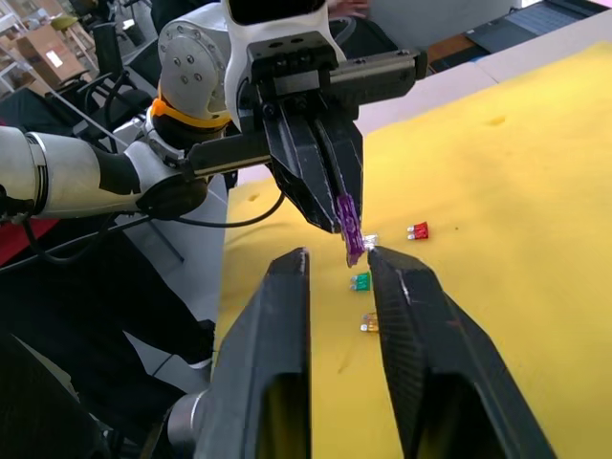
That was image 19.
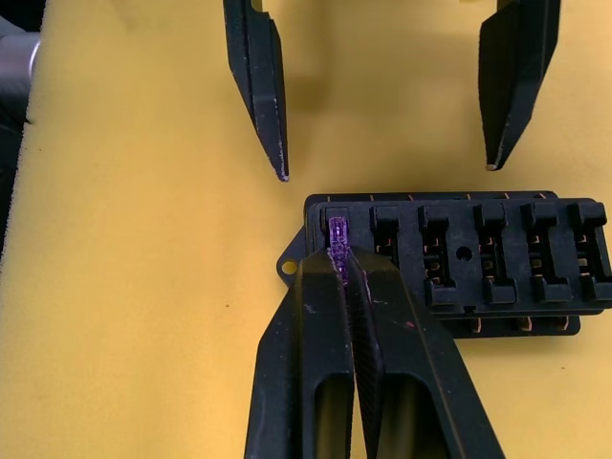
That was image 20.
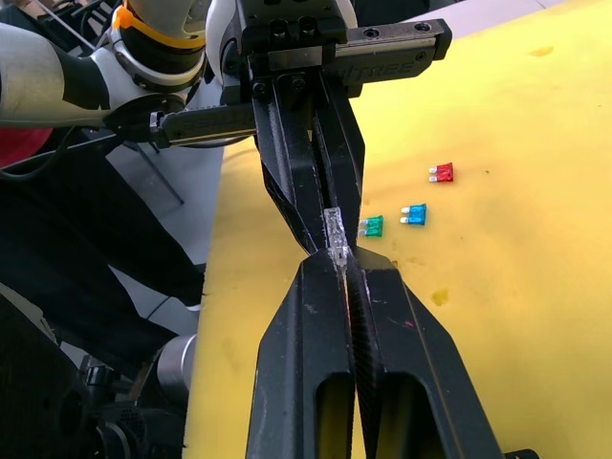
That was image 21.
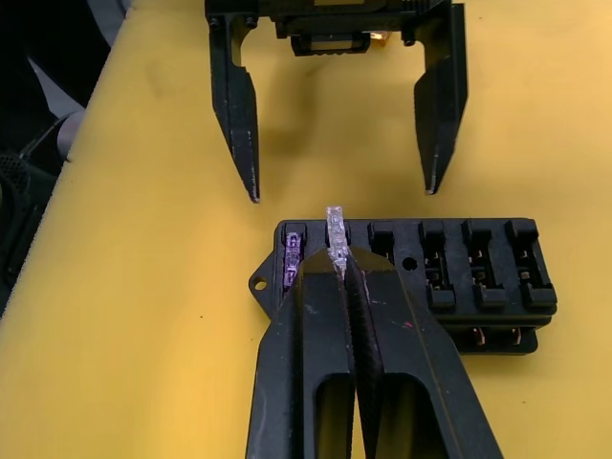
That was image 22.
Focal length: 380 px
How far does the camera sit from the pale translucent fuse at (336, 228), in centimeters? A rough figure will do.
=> About 11 cm
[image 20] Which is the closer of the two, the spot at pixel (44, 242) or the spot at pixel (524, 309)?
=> The spot at pixel (524, 309)
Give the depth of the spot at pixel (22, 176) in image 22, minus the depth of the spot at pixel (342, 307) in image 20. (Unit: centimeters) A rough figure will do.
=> 23 cm
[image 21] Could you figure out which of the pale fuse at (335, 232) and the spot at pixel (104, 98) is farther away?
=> The spot at pixel (104, 98)
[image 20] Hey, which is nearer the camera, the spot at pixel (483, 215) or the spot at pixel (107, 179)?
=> The spot at pixel (483, 215)
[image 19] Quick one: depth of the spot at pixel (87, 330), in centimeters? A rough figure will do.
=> About 84 cm
